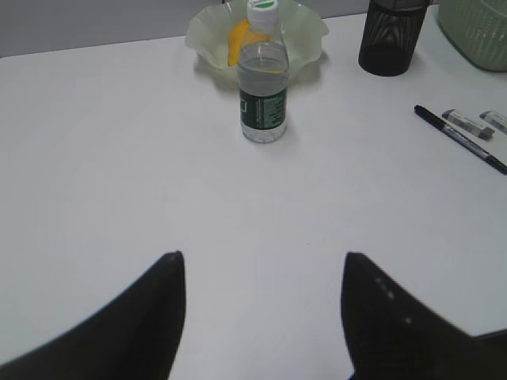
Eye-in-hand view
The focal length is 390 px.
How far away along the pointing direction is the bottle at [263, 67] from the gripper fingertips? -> 337 mm
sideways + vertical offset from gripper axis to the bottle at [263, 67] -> right by 6 mm and up by 31 mm
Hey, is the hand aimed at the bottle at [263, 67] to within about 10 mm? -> no
